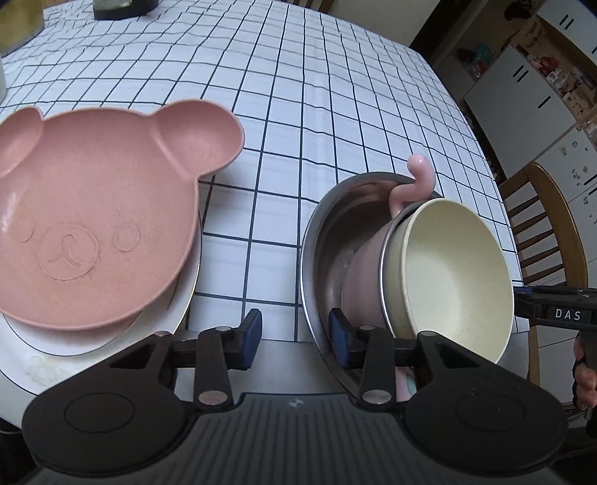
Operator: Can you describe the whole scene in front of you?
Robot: I'm looking at a table with a white and black checked cloth, with a pink animal-shaped plate on top of white plates on the left and a metal bowl holding other nested bowls or cups on the right. My black gripper is open at the bottom of the view. Behind the table there are a wooden chair and white cabinets, and a hand is holding a black device at the right edge.
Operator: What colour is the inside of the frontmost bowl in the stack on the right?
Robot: The inside of that bowl is cream.
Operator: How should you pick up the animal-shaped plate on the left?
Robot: Grip it gently by its rim and keep it level, so that it doesn't slip or knock the plates beneath it.
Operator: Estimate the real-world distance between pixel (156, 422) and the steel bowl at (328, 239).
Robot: 6.2 inches
